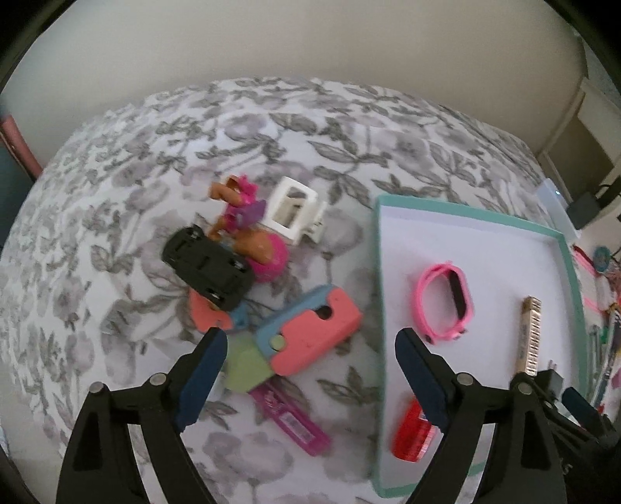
What's the distance to the green block at 243,366 from the camera position? Answer in centimeters. A rough figure will do.
The green block at 243,366 sits about 14 cm away.
What is the direct line distance between the magenta bar at 291,423 and the doll at 248,233? Answer in centimeters. A rough figure will do.
13 cm or so.
How far into the scene is the doll at 248,233, counting from the camera? Answer in centimeters. A rough figure will do.
Close to 16 cm.
